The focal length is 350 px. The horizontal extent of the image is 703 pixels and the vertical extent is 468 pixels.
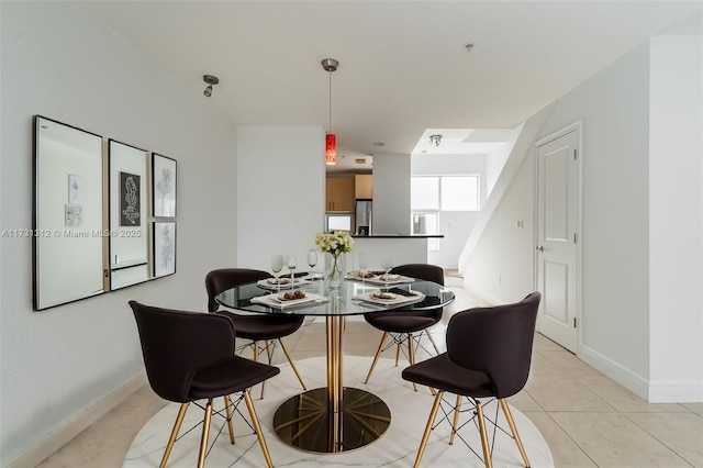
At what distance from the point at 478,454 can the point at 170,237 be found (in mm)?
2677

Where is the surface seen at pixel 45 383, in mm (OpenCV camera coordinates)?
(-1587, 778, 1794)

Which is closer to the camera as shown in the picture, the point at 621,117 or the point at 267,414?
the point at 267,414

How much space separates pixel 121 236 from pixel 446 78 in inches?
110

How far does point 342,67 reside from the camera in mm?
2744

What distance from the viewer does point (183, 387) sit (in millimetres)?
1395

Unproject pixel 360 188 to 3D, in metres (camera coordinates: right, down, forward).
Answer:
(0.20, -0.98, 7.41)

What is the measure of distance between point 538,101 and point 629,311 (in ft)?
7.09

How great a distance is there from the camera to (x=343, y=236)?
2078mm

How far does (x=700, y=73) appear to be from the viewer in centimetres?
233

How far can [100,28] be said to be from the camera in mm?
2152

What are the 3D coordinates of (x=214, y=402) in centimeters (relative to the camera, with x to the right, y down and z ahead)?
(-89, 110, 226)

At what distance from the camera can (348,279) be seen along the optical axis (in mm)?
2482

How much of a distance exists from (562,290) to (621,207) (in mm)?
1052

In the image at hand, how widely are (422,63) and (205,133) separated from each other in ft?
7.39

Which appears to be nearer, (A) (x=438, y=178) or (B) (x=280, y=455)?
(B) (x=280, y=455)

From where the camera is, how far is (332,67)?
2.70 meters

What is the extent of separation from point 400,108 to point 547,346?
2852 mm

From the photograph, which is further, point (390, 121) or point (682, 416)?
point (390, 121)

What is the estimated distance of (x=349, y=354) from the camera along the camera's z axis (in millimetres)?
3186

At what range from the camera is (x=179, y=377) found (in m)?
1.40

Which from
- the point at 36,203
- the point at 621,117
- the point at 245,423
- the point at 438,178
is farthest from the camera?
the point at 438,178

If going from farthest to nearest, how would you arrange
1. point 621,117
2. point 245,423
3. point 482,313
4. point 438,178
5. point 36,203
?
point 438,178
point 621,117
point 245,423
point 36,203
point 482,313
